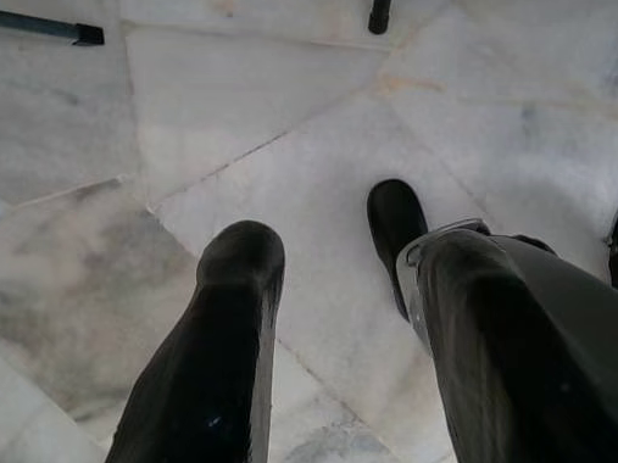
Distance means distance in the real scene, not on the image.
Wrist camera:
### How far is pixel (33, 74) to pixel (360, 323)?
approximately 543 mm

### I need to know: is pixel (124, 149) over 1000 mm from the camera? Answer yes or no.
no

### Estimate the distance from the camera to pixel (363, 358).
approximately 671 mm

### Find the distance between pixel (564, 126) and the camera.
approximately 619 mm

